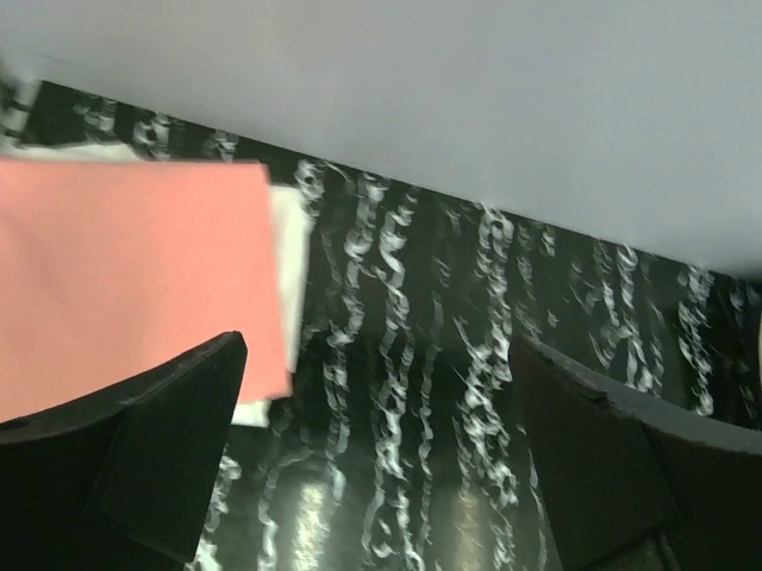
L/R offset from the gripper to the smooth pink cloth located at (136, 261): 20.0 centimetres left
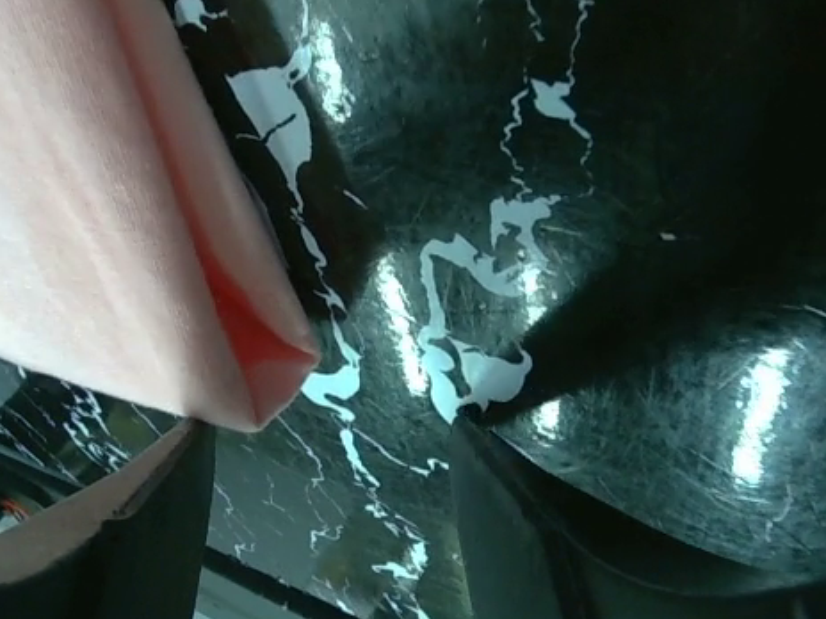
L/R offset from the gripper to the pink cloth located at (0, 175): 5.6 centimetres left
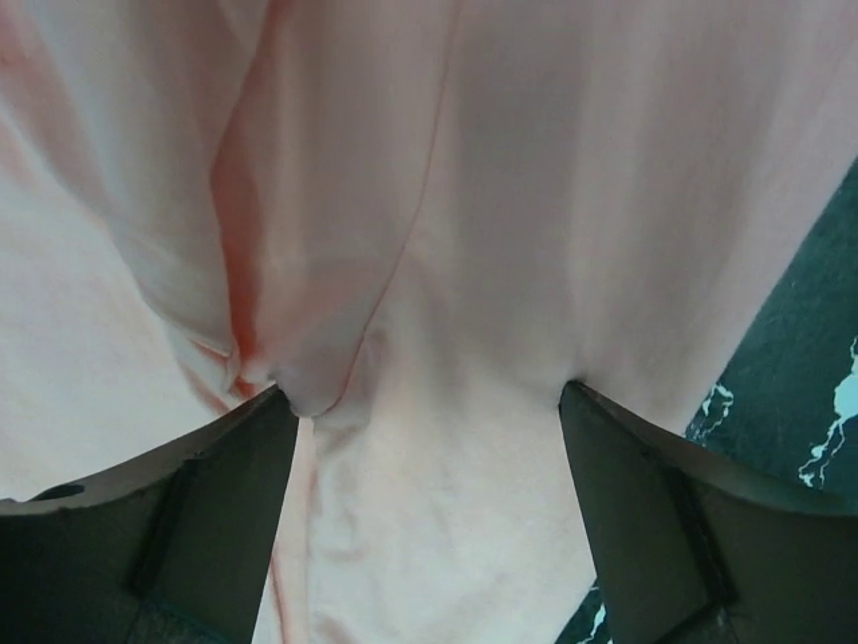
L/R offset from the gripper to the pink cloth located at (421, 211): 0.1 centimetres left
